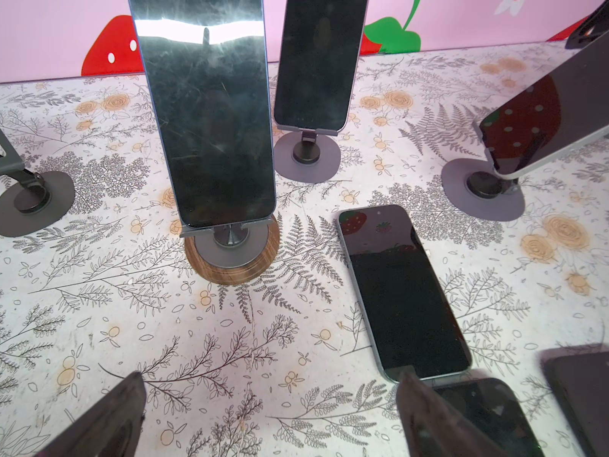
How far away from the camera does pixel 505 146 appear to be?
0.835 feet

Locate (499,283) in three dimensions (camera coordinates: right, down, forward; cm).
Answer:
(17.4, 4.7, 25.5)

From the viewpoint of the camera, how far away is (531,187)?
32.2 centimetres

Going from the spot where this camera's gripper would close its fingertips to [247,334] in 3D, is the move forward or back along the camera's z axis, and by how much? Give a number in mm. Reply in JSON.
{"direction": "forward", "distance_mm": 115}

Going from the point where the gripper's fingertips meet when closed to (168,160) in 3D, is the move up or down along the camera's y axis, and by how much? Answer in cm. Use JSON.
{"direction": "up", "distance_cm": 9.6}

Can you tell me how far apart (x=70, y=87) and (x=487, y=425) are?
60.6cm

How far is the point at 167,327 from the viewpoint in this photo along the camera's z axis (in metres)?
0.20

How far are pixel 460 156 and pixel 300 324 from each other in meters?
0.28

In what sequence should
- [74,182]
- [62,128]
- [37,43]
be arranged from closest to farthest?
[74,182] → [62,128] → [37,43]

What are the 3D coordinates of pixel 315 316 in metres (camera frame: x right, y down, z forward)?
(0.008, 0.071, 0.220)

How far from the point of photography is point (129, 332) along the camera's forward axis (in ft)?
0.64

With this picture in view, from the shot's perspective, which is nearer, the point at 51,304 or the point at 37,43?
the point at 51,304

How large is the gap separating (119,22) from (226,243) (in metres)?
0.40

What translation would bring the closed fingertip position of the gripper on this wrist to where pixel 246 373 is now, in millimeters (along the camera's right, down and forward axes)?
(-32, 51, 100)

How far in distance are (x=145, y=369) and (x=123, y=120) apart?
1.011 ft

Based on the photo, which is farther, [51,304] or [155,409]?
[51,304]

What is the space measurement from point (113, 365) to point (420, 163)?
1.199 feet

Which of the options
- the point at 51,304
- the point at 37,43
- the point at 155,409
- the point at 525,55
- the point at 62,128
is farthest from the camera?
the point at 525,55

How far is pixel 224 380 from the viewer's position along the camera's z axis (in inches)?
7.34

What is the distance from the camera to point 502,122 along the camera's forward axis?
0.26 m

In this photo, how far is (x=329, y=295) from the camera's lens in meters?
0.23

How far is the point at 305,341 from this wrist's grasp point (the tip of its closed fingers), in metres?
0.12

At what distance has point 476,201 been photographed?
0.30 m

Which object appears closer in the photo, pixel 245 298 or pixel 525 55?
pixel 245 298

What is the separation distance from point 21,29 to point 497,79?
2.342 feet

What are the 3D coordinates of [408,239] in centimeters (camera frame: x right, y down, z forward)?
(9.7, 1.1, 25.8)

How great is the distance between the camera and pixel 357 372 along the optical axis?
7.93 inches
